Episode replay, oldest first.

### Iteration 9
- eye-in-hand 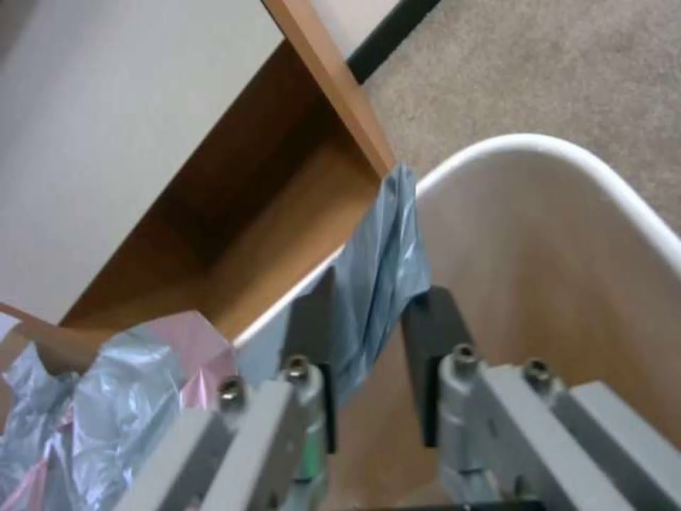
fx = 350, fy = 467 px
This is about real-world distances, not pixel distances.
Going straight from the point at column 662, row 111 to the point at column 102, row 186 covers 59.0 centimetres.

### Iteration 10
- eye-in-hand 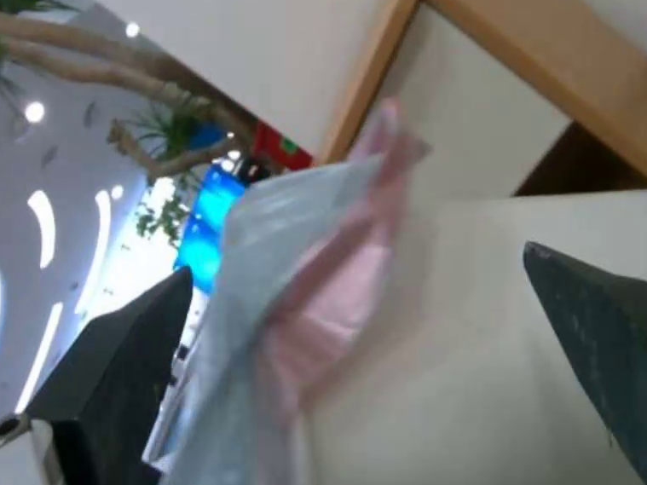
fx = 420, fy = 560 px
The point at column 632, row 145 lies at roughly 33.3 centimetres from the camera.
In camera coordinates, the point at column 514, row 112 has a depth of 35.1 centimetres.
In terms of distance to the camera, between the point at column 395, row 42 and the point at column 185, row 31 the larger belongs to the point at column 185, row 31.
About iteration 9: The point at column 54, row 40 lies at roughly 26.4 centimetres from the camera.
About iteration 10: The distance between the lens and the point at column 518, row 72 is 32.8 centimetres.
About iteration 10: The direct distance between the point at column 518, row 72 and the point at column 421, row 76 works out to 7.7 centimetres.
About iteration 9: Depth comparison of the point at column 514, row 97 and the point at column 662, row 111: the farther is the point at column 514, row 97.
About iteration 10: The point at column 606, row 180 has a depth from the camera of 58.1 centimetres.
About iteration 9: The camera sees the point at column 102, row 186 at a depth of 34.1 centimetres.
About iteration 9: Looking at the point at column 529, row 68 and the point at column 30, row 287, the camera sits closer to the point at column 30, row 287.
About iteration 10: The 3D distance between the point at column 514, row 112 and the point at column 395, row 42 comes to 11.6 centimetres.
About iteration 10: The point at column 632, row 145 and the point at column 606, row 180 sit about 28.9 centimetres from each other.
